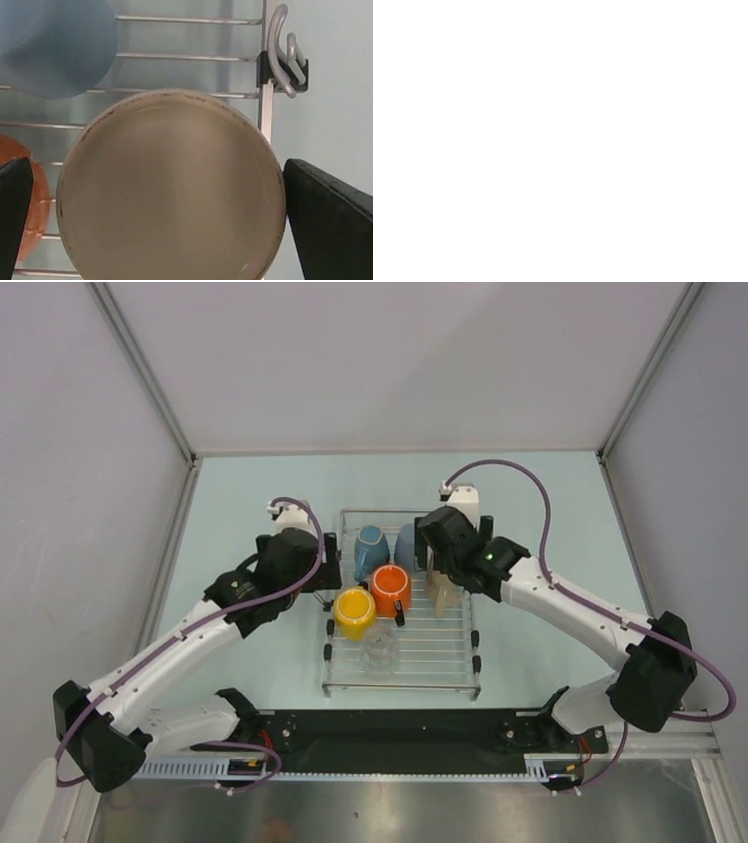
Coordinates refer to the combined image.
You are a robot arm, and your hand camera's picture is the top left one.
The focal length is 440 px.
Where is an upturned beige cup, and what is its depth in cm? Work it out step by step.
Location: (171, 205)
Opposite edges: (56, 204), (285, 204)
Apparent size = 285 - 56 = 229 px
True size ≈ 7.3 cm
Distance from the camera = focal length * true size / apparent size = 440 * 7.3 / 229 = 14.0 cm
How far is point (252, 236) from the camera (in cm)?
13.7
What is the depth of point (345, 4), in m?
0.322
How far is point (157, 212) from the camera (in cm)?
13.9
